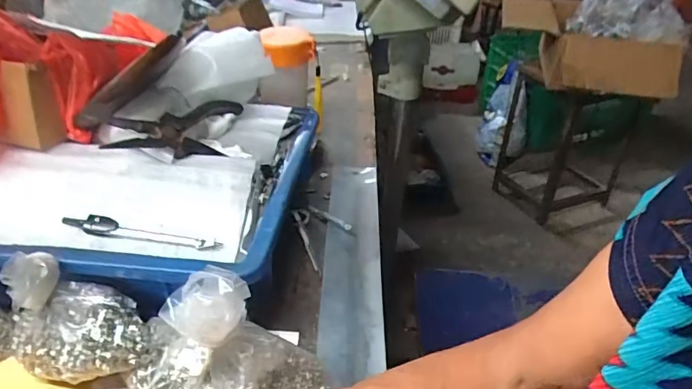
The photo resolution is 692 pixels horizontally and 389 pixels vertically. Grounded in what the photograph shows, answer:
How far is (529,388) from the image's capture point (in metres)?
0.31

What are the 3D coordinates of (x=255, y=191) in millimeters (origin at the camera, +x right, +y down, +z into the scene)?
(-76, -3, 411)

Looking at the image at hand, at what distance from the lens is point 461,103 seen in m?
2.44

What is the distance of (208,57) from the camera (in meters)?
0.46

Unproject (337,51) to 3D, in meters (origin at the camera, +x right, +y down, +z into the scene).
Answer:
(-0.019, -0.304, 1.039)

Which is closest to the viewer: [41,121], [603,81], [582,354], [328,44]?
[582,354]

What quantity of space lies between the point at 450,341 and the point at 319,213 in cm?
79.0

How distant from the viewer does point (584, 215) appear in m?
1.63

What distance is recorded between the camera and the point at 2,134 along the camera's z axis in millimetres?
420

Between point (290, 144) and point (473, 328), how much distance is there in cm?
83.7

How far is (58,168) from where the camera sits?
399mm

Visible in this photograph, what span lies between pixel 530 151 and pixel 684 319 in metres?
1.83

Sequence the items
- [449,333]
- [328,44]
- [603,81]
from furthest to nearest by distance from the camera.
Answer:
1. [603,81]
2. [449,333]
3. [328,44]

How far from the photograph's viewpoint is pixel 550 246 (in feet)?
4.89

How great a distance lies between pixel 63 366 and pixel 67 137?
0.664 feet

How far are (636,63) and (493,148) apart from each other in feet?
2.07

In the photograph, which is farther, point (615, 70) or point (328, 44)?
point (615, 70)

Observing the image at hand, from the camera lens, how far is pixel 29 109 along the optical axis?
40.4cm

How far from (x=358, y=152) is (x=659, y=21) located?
102.9 centimetres

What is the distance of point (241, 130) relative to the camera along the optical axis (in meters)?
0.49

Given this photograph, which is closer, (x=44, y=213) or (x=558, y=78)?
(x=44, y=213)

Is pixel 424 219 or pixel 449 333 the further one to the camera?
pixel 424 219

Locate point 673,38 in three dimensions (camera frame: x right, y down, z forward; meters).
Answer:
(0.844, -0.402, 1.262)
